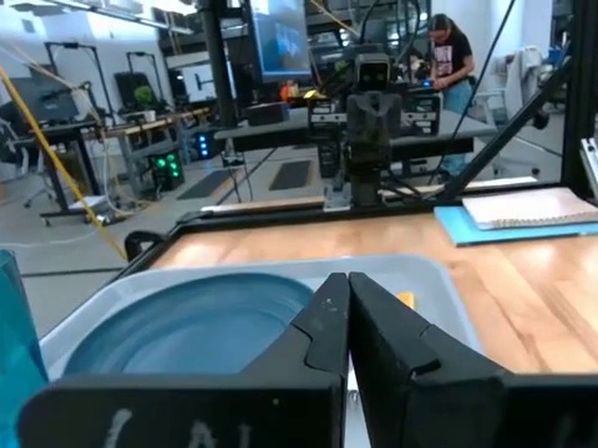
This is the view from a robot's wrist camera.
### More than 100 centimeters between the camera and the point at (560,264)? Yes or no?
no

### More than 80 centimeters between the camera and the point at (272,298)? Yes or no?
no

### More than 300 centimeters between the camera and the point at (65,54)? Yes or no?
yes

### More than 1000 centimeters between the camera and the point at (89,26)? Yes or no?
no

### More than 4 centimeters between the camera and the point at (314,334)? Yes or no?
yes

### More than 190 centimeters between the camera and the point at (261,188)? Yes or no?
yes

